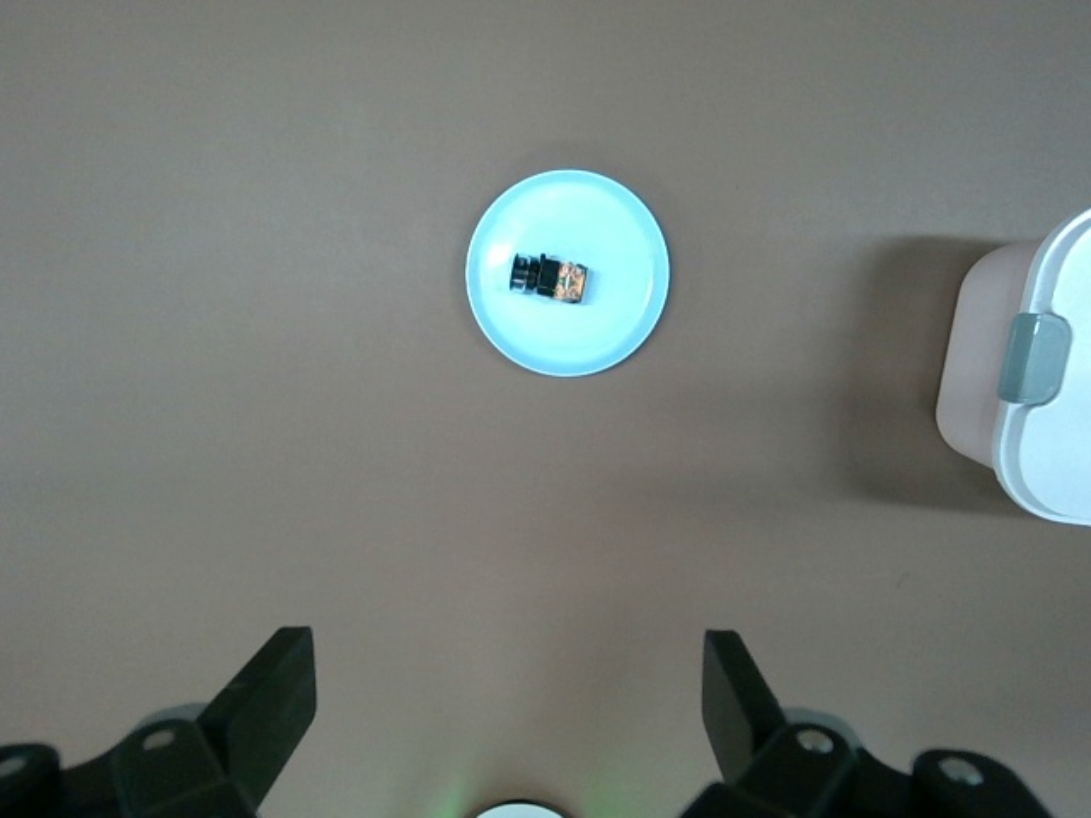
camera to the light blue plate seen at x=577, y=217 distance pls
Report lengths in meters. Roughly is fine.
about 0.61 meters
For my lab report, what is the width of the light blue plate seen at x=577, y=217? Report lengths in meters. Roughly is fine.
about 0.19 meters
